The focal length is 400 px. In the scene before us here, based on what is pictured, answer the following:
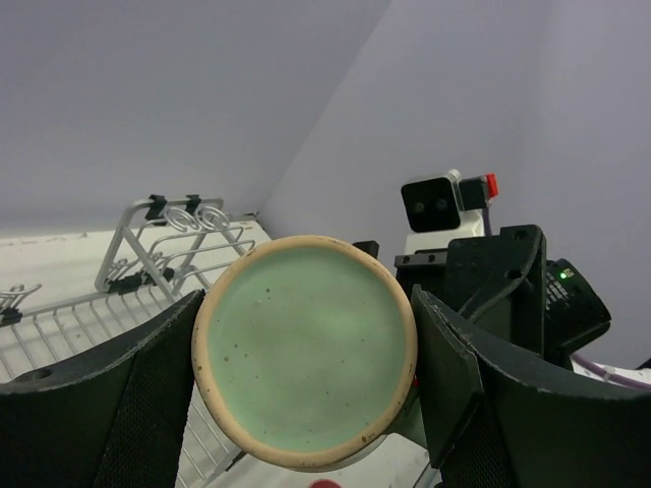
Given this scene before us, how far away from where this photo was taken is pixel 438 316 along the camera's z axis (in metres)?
0.114

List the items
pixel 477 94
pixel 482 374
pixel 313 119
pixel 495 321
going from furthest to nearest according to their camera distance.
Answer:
pixel 313 119 → pixel 477 94 → pixel 495 321 → pixel 482 374

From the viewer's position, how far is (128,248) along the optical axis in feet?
2.469

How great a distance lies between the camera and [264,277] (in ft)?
0.417

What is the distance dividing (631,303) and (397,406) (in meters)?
0.772

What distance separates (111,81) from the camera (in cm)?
59.2

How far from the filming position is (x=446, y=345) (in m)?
0.099

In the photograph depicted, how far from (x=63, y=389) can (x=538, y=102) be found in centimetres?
85.5

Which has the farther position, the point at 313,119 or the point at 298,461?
the point at 313,119

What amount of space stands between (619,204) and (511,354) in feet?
2.519

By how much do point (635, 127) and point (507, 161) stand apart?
207mm

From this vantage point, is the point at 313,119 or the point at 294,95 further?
the point at 313,119

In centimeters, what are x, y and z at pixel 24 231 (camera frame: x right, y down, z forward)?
(-51.1, -2.6, 65.2)

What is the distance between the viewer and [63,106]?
0.572 meters

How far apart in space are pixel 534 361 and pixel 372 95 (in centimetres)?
92.6

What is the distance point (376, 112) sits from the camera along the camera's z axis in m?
0.924

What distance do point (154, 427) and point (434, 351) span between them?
0.075 m

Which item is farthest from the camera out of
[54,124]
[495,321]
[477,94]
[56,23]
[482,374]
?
[477,94]

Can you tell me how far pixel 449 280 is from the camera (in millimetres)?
245

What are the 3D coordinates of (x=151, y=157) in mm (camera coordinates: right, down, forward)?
(-342, -170, 745)

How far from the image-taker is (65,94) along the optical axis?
22.10 inches

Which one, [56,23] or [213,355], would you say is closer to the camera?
[213,355]

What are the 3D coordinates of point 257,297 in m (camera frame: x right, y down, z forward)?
(-0.023, 0.016, 0.126)
